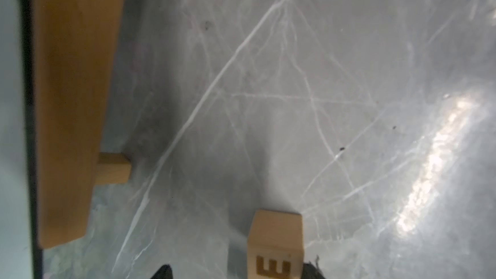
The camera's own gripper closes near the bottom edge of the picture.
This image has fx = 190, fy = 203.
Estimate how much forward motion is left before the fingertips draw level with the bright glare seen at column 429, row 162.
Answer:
Approximately 0.021 m.
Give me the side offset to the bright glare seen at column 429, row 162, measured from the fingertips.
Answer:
For the bright glare seen at column 429, row 162: 0.095 m right.
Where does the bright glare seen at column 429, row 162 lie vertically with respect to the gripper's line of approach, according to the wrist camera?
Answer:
Approximately 0.047 m up.
